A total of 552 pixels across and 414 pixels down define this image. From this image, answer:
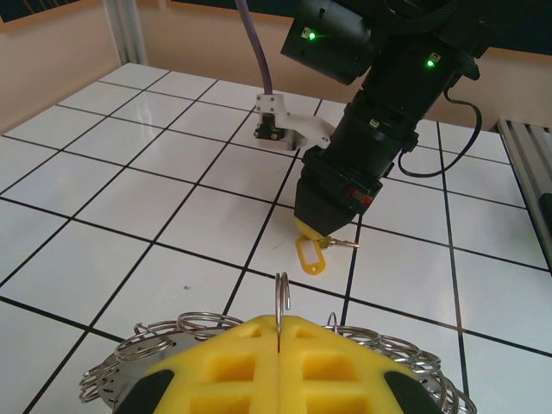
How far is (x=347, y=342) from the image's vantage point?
0.247ft

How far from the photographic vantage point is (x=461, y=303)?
0.317 metres

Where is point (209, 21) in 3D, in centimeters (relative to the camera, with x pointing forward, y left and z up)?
(63.9, 12.3, 35.3)

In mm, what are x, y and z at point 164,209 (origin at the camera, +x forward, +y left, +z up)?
(384, 124, 0)

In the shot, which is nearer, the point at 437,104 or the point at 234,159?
the point at 234,159

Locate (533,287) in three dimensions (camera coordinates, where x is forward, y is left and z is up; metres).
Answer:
(0.334, -0.256, -0.078)

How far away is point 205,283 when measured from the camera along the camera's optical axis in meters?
0.317

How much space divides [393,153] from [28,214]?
0.376 metres

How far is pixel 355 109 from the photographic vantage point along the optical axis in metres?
0.256

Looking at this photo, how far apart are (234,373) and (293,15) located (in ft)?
2.089

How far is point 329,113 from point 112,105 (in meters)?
0.355

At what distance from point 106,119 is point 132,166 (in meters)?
0.136

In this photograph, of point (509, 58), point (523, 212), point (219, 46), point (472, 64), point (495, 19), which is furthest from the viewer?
point (219, 46)

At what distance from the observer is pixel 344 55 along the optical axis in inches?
8.95

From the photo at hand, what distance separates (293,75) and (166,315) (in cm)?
51.3

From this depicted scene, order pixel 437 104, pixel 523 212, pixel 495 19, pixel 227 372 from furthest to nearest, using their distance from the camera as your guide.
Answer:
pixel 437 104, pixel 523 212, pixel 495 19, pixel 227 372

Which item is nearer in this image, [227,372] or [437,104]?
[227,372]

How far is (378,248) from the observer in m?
0.360

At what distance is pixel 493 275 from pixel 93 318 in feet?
1.244

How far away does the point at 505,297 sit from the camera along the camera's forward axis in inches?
12.73

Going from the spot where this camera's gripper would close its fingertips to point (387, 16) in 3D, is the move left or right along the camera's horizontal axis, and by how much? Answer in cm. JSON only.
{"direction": "right", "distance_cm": 6.8}

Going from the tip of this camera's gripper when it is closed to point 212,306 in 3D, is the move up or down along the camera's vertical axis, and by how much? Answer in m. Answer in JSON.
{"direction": "down", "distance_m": 0.052}

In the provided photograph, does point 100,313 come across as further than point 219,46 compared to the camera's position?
No

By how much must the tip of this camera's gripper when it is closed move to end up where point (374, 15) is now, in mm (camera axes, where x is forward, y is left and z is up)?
(117, -61, 155)

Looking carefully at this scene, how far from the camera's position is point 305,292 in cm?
31.6

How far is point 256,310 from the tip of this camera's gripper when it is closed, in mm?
214

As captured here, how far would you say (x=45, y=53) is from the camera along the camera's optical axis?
0.544m
